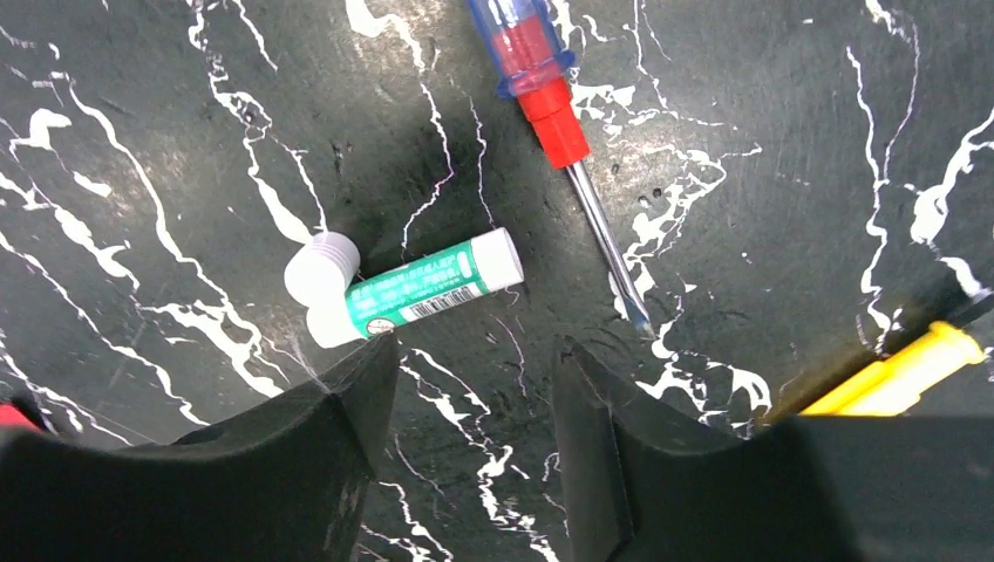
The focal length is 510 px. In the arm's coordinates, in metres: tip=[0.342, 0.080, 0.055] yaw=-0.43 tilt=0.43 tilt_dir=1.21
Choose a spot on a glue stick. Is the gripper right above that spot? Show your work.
Glue stick: pixel (470, 269)
Spot straight below the gripper: (476, 305)
Error right in the image: about -0.001 m
Error up in the image: about 0.014 m
Image right, in the arm's axes = (cos(yaw), sin(yaw)) = (cos(-0.43), sin(-0.43)) = (0.909, -0.417)
Image up, in the arm's axes = (-sin(yaw), cos(yaw)) = (0.417, 0.909)
Move = error right * image right + error up * image up = -0.001 * (0.909, -0.417) + 0.014 * (0.417, 0.909) = (0.005, 0.013) m
New position = tip + move = (0.342, 0.080) + (0.005, 0.013) = (0.347, 0.093) m
Distance to move = sqrt(0.005^2 + 0.013^2) = 0.014 m
Lined up (within 0.02 m)? 0.014 < 0.02, so yes
